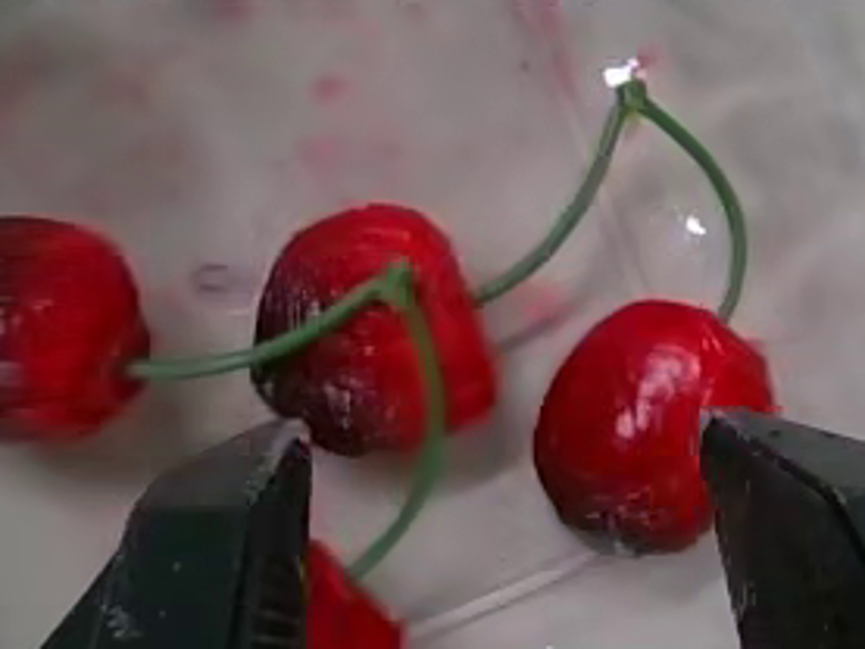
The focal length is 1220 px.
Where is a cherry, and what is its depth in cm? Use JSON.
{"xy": [626, 404], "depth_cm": 15.3}
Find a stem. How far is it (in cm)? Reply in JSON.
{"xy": [632, 98], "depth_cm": 17.4}
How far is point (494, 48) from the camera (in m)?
0.174
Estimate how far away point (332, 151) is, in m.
0.172
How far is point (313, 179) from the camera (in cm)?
17.1
